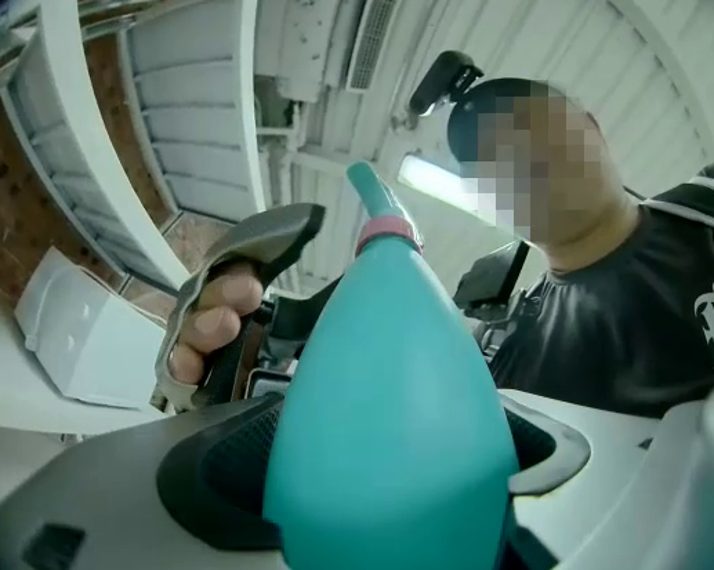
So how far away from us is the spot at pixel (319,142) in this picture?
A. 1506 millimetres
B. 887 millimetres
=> A. 1506 millimetres
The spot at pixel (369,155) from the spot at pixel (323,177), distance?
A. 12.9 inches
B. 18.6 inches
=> B. 18.6 inches
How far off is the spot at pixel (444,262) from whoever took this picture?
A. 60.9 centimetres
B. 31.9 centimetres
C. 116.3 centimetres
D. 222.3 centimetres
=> D. 222.3 centimetres
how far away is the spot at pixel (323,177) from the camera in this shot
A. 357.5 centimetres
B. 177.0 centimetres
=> B. 177.0 centimetres
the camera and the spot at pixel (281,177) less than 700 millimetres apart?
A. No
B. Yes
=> A. No
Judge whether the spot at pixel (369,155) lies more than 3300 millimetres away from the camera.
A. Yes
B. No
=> B. No
